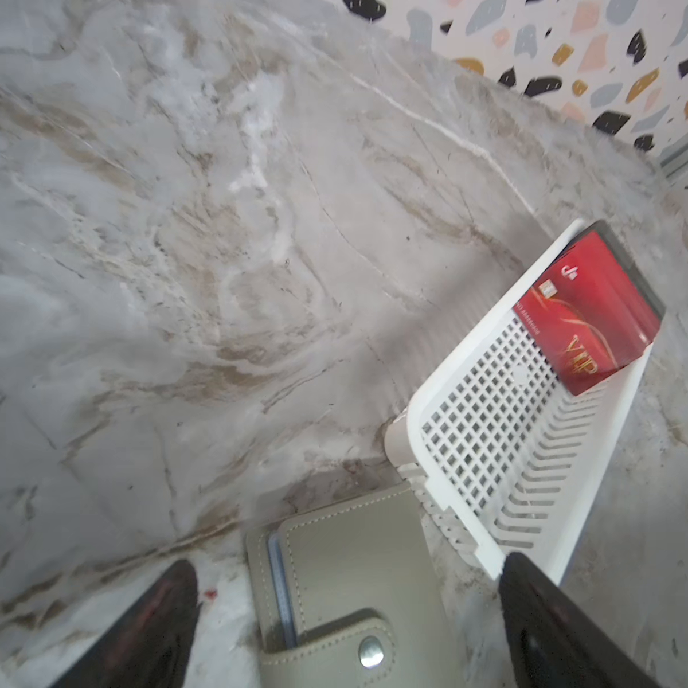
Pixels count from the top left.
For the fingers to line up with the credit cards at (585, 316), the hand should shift 17.0 cm to the right.
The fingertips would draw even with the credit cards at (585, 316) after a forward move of 19.7 cm.
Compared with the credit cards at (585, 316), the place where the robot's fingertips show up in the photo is lower.
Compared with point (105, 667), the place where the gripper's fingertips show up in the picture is higher.
